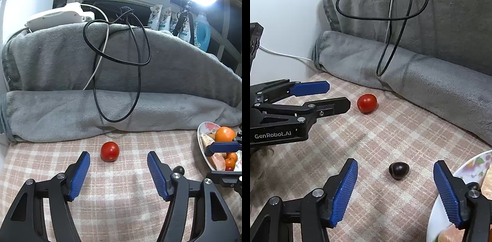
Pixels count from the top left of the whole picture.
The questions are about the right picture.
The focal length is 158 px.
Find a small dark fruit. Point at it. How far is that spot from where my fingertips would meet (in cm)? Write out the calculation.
Where the fingertips would meet: at (395, 165), depth: about 12.9 cm
Small dark fruit: at (399, 171), depth: about 17.7 cm
Ahead = object depth - fingertip depth = 17.7 - 12.9 = 4.8 cm
Right of the fingertips: about 0.5 cm
Down from the fingertips: about 2.0 cm
Straight-line distance = sqrt(ahead^2 + right^2 + down^2) = sqrt(4.8^2 + 0.5^2 + 2.0^2) = 5.2 cm
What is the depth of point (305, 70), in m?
0.368
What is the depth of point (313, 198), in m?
0.067
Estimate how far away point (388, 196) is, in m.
0.176
